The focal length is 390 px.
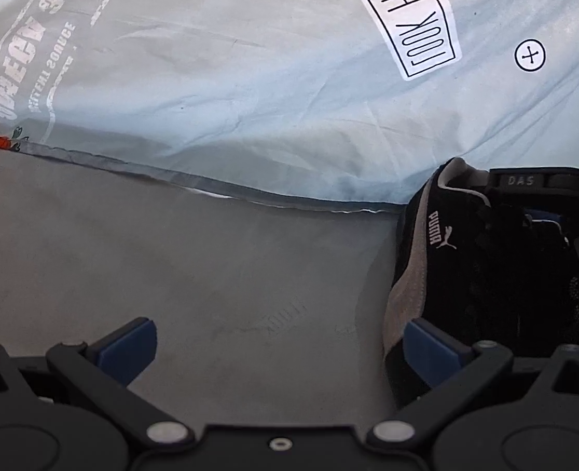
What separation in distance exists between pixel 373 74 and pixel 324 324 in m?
0.170

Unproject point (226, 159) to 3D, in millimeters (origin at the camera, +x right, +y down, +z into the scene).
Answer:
(-48, -58, 292)

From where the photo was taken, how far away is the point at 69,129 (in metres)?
0.263

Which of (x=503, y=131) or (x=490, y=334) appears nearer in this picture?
(x=490, y=334)

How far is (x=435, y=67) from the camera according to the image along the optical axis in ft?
0.784

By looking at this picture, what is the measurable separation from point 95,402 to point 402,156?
0.932ft

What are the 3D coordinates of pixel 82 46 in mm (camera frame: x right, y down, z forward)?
(-152, -138, 230)

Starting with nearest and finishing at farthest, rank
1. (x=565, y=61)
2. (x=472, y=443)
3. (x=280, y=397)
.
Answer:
(x=472, y=443) → (x=280, y=397) → (x=565, y=61)

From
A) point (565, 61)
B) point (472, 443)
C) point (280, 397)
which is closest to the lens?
point (472, 443)

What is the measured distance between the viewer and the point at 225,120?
0.268 m

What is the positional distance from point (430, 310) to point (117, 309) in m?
0.185

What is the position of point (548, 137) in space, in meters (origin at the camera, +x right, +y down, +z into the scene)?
(0.245, -0.091, 0.298)

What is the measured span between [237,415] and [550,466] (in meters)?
0.169

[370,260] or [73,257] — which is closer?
[73,257]

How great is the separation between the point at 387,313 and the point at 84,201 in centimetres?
22.7

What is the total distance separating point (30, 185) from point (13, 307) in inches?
4.21

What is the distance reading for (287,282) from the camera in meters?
0.260

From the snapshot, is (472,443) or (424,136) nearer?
(472,443)

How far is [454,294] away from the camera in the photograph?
0.224 meters

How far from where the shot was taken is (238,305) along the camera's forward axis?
0.235 meters

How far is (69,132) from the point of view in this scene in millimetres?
264

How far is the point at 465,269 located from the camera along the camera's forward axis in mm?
229

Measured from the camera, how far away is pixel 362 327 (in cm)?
25.1
